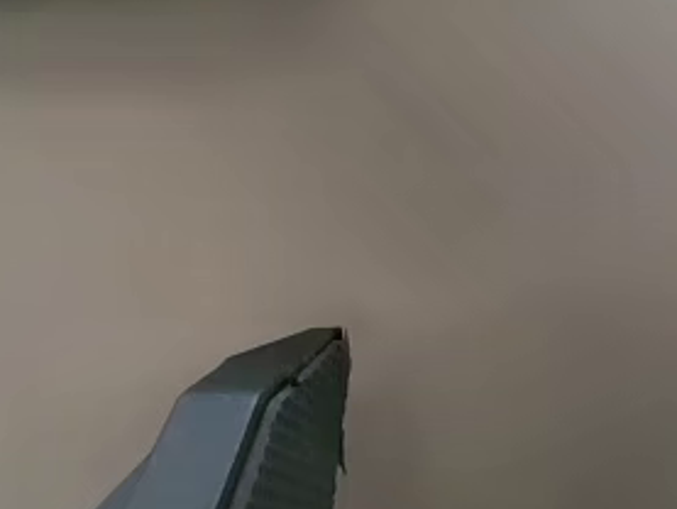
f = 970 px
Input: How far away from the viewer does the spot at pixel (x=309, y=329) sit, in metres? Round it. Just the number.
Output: 0.10
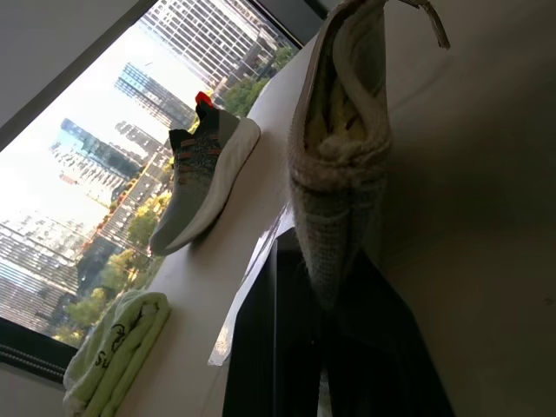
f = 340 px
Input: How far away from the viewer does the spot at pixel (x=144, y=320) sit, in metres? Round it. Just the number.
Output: 0.39
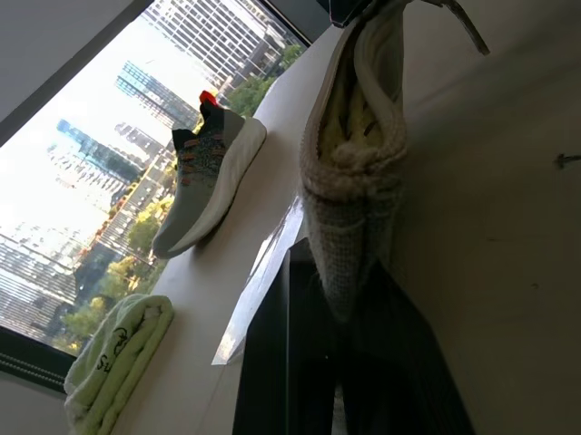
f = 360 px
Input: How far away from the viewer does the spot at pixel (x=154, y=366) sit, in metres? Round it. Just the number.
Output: 0.37
